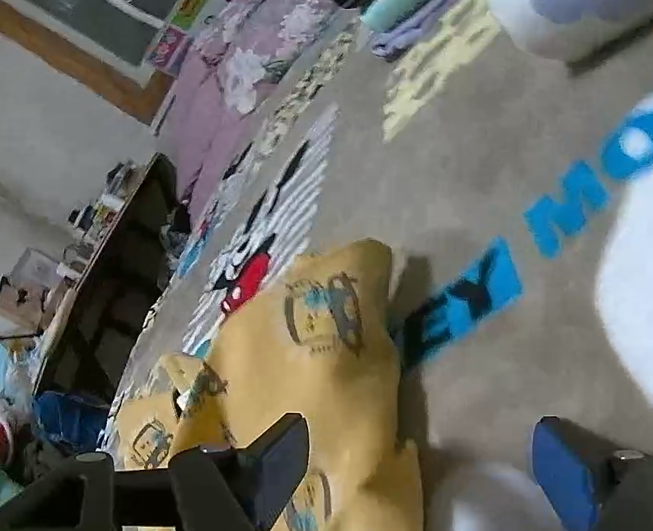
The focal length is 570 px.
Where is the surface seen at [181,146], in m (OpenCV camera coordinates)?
(-0.479, -0.385, 1.785)

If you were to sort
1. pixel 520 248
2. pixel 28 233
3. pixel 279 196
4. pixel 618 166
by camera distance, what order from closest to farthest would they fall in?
1. pixel 618 166
2. pixel 520 248
3. pixel 279 196
4. pixel 28 233

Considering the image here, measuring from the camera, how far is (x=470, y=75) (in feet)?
1.027

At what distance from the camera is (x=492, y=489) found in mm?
145

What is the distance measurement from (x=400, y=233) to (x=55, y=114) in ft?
7.034

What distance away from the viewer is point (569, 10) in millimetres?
174

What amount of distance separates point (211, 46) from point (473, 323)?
5.368ft

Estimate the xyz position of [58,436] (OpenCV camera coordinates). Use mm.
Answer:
(-711, 426, 1315)

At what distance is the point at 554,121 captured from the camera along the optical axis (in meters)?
0.206

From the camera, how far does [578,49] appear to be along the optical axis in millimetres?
192

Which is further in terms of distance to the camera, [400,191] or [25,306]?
[25,306]

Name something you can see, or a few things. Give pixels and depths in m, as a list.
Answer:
- shirt (320, 388): 0.173 m

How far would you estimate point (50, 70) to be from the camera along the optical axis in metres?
1.895

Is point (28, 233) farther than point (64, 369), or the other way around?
point (28, 233)

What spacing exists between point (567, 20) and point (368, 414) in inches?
6.01

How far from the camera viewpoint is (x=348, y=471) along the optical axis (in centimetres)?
15.1

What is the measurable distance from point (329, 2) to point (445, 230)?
1224 mm

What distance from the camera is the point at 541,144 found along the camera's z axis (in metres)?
0.206
